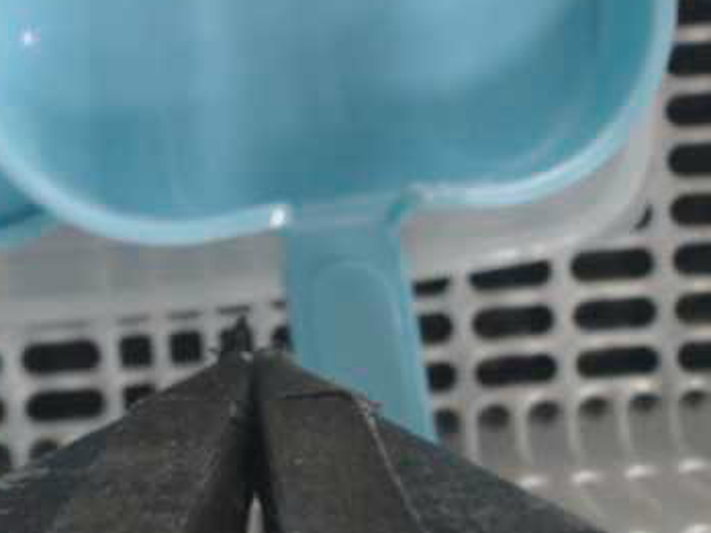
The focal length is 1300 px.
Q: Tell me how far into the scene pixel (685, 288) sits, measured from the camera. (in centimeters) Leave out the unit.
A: 37.9
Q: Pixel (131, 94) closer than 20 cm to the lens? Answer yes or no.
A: No
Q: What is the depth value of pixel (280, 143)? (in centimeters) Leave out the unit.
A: 29.2
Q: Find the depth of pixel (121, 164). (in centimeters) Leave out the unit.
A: 28.2
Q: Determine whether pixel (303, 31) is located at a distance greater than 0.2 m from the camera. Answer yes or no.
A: Yes
